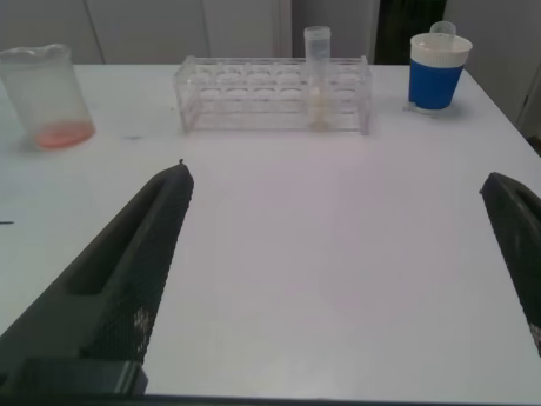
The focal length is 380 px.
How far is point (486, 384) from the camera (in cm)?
24.6
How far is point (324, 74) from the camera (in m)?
0.472
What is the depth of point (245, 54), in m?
1.238
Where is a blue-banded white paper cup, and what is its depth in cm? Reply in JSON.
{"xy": [440, 48], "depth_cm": 49.5}
